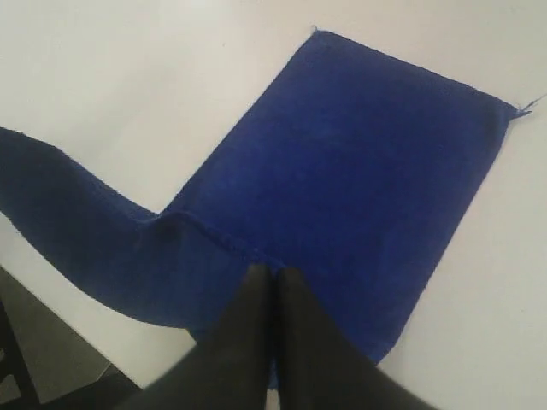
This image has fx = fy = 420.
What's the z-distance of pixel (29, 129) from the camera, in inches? 23.2
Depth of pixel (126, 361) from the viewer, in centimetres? 42.1
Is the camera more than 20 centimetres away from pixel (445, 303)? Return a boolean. true
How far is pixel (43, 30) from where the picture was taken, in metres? 0.692
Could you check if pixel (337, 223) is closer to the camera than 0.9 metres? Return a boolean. true
